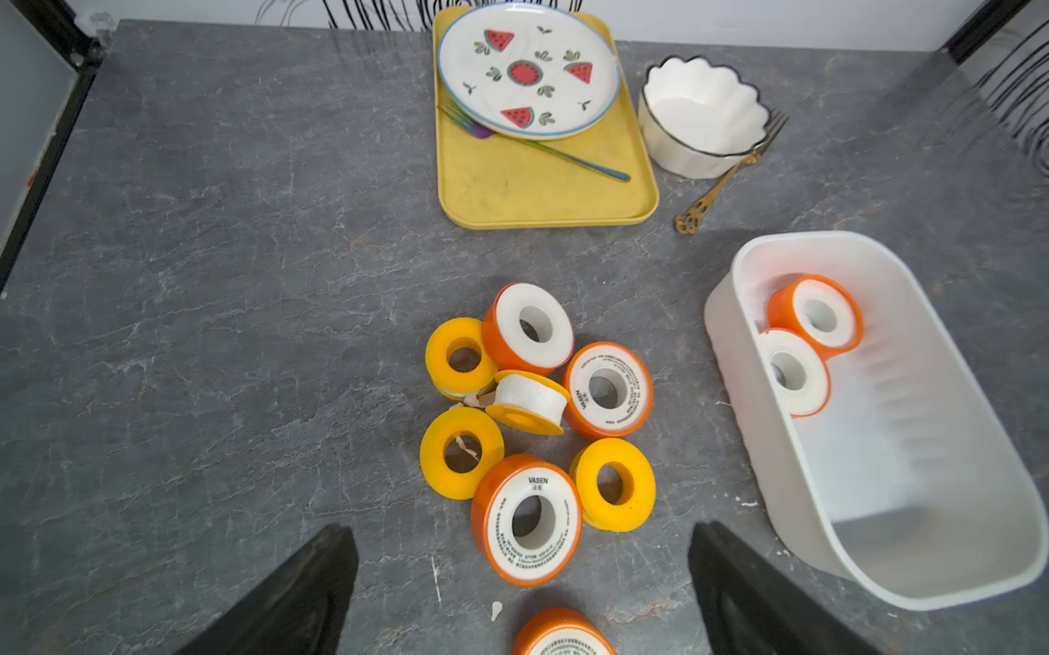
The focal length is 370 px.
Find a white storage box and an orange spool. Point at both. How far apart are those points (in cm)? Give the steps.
White storage box: pixel (897, 485), depth ≈ 30.0 cm
Orange spool: pixel (530, 558), depth ≈ 23.2 cm
Gap across the image ≈ 30.4 cm
Depth gap = 30.0 − 23.2 = 6.8 cm
Straight-line distance = √(gap across the image² + depth gap²) = √(30.4² + 6.8²) = 31.2 cm
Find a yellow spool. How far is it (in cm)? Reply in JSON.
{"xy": [460, 421], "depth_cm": 26.4}
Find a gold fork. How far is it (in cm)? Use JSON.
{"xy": [686, 221], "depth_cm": 37.9}
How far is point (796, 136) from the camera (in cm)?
45.0
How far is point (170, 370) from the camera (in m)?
0.28
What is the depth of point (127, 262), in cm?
30.6
